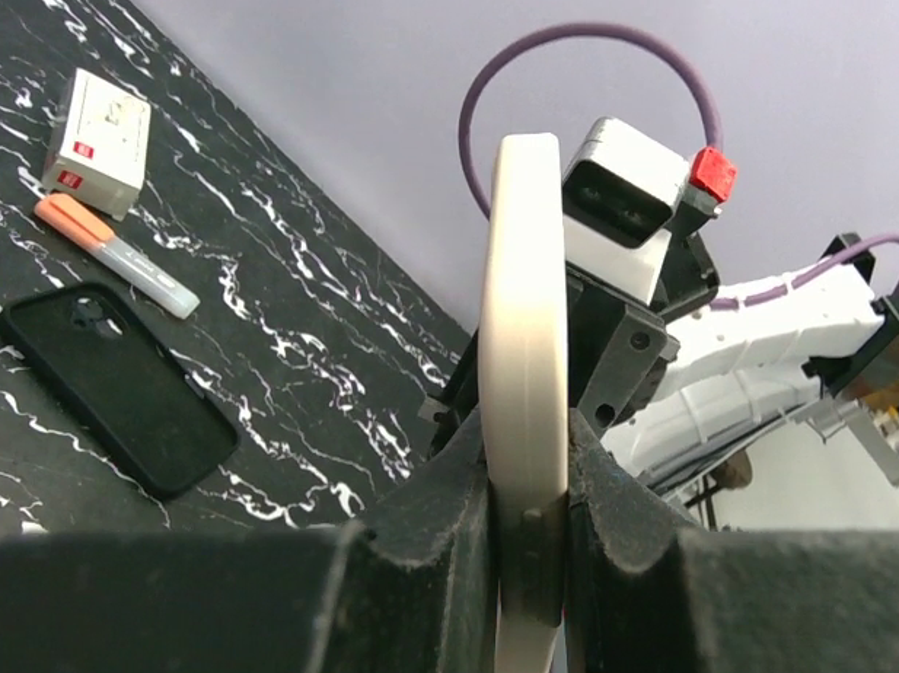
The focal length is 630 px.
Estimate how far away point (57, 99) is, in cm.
49.7
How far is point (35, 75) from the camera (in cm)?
49.4
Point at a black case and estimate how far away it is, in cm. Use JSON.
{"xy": [107, 366], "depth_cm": 40.2}
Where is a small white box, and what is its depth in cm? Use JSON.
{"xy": [98, 147], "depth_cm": 45.7}
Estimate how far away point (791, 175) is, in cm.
70.8
